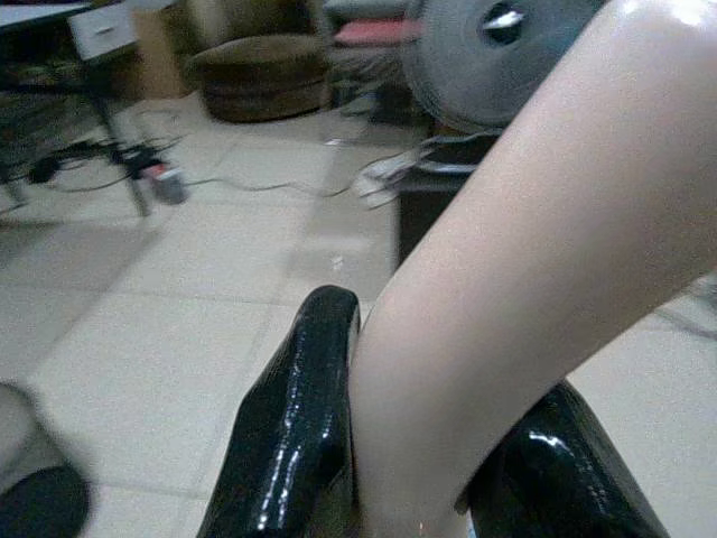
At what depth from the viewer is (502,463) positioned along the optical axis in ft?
0.192

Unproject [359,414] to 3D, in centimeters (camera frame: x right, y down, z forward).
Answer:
(0.0, 2.0, 6.2)

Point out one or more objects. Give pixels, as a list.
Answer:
- pale dustpan handle (527, 223)

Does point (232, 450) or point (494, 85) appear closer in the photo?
point (232, 450)

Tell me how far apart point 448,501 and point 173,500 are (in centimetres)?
91.4

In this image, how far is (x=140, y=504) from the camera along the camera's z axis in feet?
2.670

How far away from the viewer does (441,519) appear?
0.068 metres

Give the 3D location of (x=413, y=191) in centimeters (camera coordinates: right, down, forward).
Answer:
(12.4, -16.9, 102.8)

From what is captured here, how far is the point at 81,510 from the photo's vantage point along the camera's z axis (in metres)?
0.792

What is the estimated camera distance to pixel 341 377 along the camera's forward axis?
2.43 inches

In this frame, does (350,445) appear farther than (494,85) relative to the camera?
No

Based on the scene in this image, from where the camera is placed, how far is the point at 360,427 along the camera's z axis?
6.2 centimetres

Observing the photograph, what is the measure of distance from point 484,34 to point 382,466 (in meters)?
1.049

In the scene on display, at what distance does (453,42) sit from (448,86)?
0.090 meters

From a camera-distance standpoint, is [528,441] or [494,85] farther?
[494,85]

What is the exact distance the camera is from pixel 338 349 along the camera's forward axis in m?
0.066

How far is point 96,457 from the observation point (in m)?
0.876
